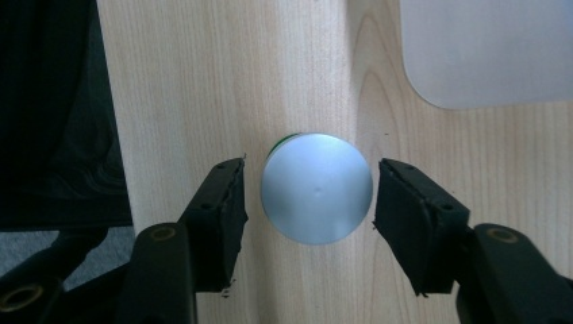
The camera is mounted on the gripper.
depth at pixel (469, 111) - 6.2 inches.
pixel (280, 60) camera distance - 5.9 inches.
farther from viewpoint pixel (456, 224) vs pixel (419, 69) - Pixel (419, 69).
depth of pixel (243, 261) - 6.3 inches.
